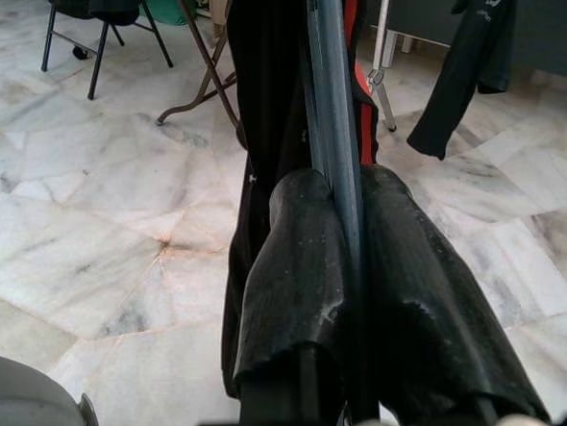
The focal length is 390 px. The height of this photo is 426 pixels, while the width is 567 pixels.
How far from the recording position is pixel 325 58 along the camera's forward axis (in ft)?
0.27

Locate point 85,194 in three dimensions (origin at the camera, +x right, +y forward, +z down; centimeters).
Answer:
(-69.5, 136.0, -6.5)

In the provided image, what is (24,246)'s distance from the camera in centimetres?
118.6

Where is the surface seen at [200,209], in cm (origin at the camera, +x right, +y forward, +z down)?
(-27.4, 127.9, -1.4)

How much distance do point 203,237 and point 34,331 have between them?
48.4cm

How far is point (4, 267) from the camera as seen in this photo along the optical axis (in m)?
1.13

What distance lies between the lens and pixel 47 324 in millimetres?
985

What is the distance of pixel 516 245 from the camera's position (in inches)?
43.88

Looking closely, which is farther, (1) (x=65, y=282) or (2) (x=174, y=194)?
(2) (x=174, y=194)

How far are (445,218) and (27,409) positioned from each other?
1.18m

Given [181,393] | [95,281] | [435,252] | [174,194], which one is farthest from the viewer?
[174,194]

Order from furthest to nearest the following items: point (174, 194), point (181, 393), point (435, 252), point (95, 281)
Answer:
point (174, 194) → point (95, 281) → point (181, 393) → point (435, 252)

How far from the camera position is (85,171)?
1462 mm

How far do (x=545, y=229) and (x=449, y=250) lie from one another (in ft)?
4.37

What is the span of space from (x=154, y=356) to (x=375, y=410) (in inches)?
37.70

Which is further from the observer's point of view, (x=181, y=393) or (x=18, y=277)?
(x=18, y=277)

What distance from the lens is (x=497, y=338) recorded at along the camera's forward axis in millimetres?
69

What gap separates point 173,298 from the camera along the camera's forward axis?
3.386 ft

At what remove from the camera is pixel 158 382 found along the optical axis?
87.9 centimetres

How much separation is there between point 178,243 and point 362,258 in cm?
115.5

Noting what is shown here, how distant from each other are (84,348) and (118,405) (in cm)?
17.9

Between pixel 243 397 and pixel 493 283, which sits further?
pixel 493 283

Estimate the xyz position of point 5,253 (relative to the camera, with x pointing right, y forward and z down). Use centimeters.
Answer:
(-83.2, 116.8, 12.0)
